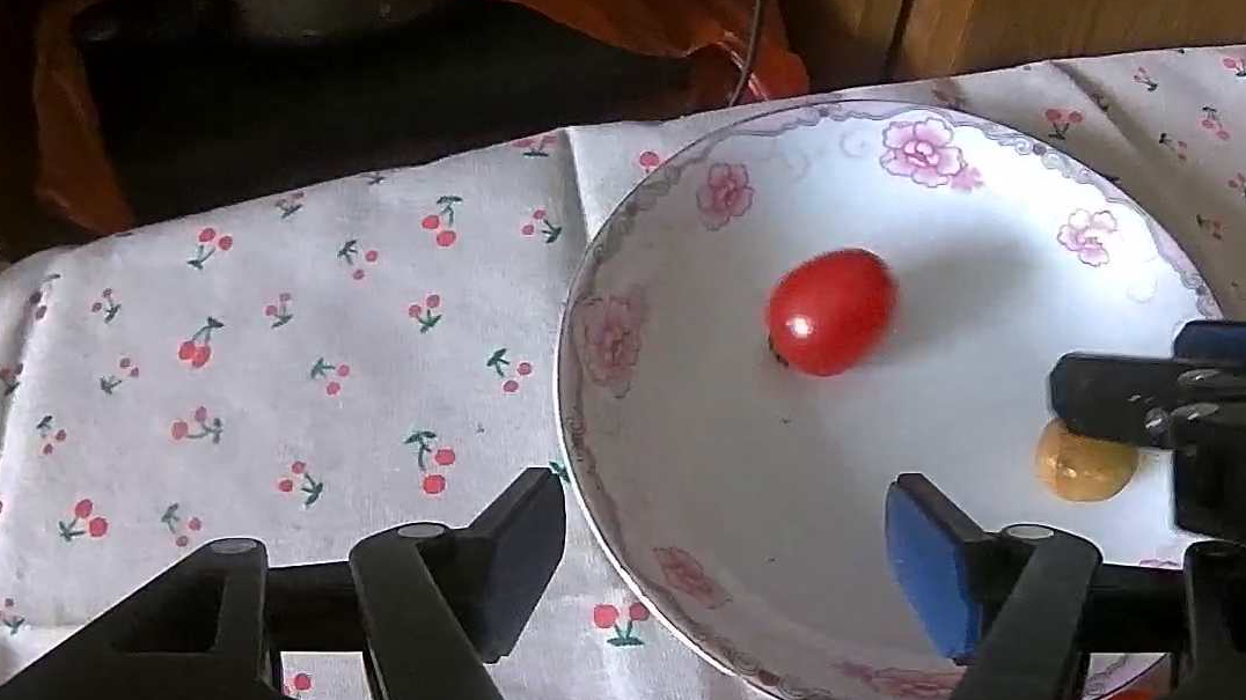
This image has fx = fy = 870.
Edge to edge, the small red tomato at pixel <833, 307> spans 35 millimeters.
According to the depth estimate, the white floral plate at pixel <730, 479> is 206 millimeters from the camera.
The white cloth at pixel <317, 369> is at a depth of 225 millimeters.
